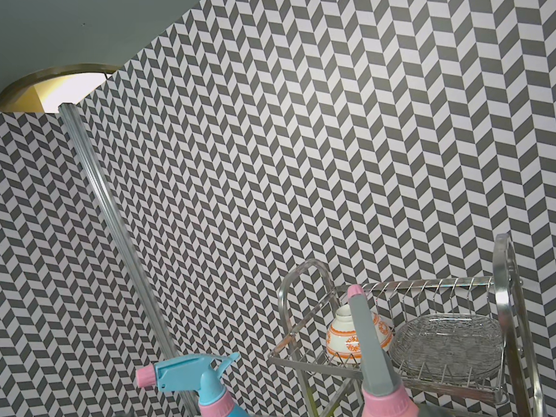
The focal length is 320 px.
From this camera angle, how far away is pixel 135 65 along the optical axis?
722mm

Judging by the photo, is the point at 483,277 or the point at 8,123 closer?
the point at 483,277

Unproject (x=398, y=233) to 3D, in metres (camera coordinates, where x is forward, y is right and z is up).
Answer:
(0.597, 0.213, -0.044)

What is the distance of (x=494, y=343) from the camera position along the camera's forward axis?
1.403ft

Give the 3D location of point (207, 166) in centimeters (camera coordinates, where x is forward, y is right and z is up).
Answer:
(70.9, -15.8, 8.4)

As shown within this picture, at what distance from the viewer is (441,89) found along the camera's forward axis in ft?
1.726

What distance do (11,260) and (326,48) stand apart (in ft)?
2.504

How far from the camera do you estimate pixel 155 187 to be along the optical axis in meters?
0.775

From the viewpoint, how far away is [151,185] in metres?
0.778

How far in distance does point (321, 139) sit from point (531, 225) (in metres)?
0.347

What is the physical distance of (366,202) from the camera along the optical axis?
0.606 m

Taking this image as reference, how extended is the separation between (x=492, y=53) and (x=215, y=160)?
1.599 ft

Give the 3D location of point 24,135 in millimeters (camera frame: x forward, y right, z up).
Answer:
(733, -619, 164)

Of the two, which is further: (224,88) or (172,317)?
(172,317)

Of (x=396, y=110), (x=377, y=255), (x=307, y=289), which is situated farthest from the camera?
(x=307, y=289)

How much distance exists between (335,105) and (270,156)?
15.0 cm

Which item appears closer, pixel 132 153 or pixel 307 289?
pixel 307 289

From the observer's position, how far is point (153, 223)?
79.9cm

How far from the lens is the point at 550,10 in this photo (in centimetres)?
46.4

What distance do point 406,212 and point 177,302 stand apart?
598 millimetres

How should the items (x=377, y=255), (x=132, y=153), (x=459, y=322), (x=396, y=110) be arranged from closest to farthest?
(x=459, y=322), (x=396, y=110), (x=377, y=255), (x=132, y=153)

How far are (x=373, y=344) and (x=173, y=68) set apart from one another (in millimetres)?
659

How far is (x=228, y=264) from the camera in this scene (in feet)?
2.458
